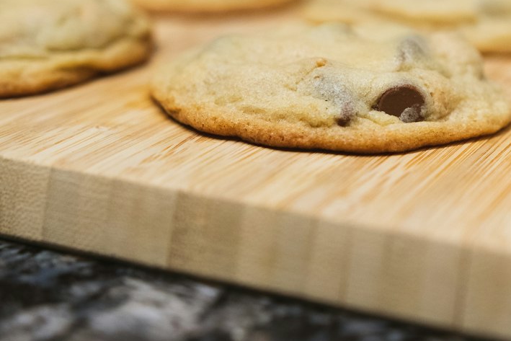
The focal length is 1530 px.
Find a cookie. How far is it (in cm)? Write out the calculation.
Position in the image: (336, 89)
Endpoints: (155, 83), (504, 96)
Apparent size = sqrt((504 - 155)**2 + (96 - 83)**2) = 349 px
Physical size ~ 7.3 cm
Distance = focal length * physical size / apparent size = 1530 * 7.3 / 349 = 32.0 cm
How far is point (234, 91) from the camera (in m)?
0.317
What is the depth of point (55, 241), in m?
0.285
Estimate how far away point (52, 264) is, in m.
0.280
